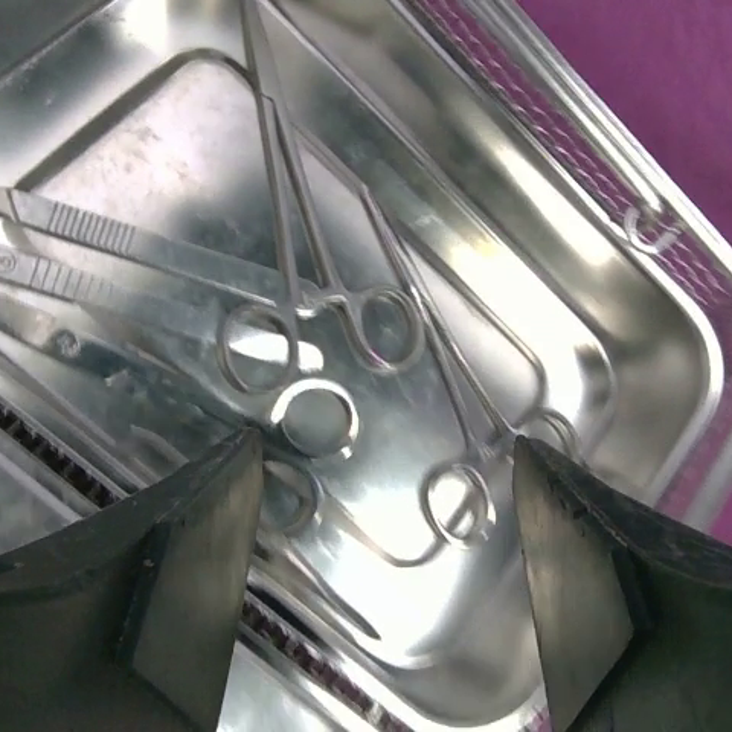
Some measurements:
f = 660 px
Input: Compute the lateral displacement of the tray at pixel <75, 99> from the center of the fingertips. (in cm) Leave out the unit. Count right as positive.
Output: -9.5
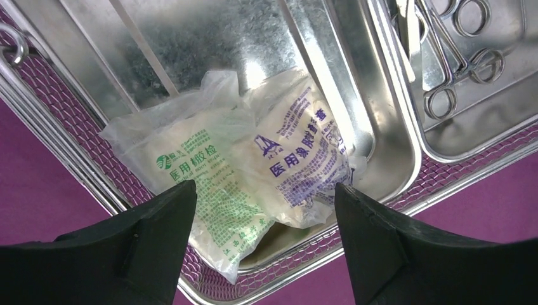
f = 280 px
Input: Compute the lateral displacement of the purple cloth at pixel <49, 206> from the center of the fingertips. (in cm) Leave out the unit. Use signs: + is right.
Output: -16.0
